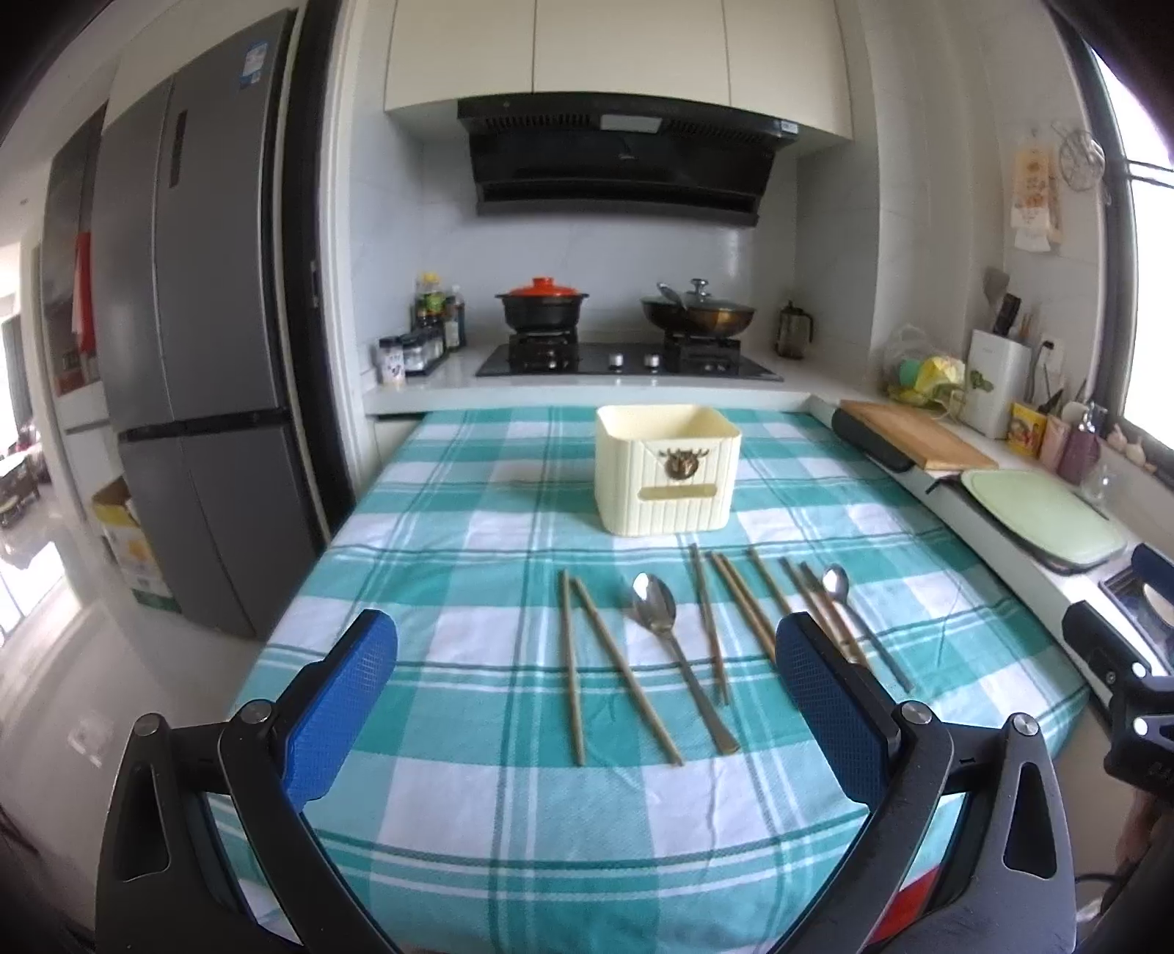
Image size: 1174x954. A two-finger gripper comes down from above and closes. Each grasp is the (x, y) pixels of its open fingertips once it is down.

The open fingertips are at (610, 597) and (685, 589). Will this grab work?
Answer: Yes

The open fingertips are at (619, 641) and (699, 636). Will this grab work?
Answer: No

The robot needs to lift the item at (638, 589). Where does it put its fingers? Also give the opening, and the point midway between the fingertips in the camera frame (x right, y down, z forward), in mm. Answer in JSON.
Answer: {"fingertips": [[616, 607], [689, 600]], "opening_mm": 74, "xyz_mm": [68, 114, 426]}

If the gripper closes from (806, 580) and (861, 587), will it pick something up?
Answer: Yes

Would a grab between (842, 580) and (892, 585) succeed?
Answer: No

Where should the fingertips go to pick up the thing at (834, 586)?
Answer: [[809, 586], [856, 582]]

